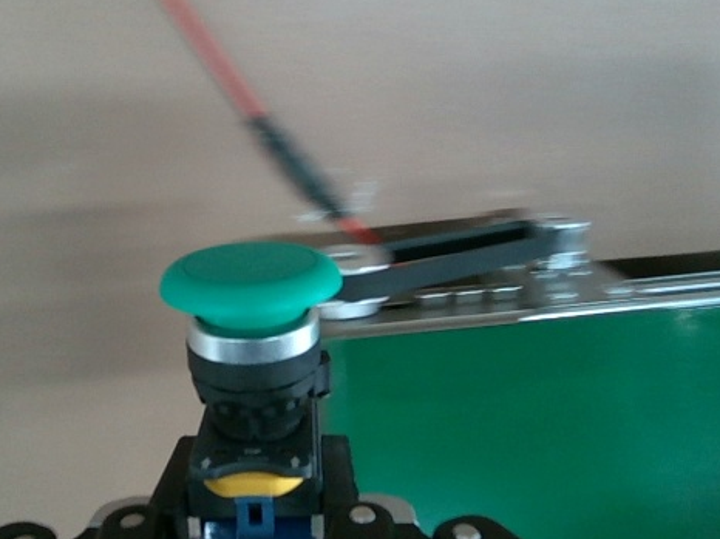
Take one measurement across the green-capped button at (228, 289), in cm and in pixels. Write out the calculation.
Physical size: about 3.5 cm
Edge pixels: (159, 289), (337, 289)
Size in pixels = 337 - 159 = 178 px
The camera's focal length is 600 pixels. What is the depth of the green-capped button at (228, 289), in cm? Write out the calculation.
Distance from the camera = focal length * physical size / size in pixels = 600 * 3.5 / 178 = 11.8 cm
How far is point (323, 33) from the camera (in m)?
0.25
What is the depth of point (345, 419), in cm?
23.3
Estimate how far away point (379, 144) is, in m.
0.27
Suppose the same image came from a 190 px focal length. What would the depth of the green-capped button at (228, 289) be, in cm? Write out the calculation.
Distance from the camera = focal length * physical size / size in pixels = 190 * 3.5 / 178 = 3.7 cm
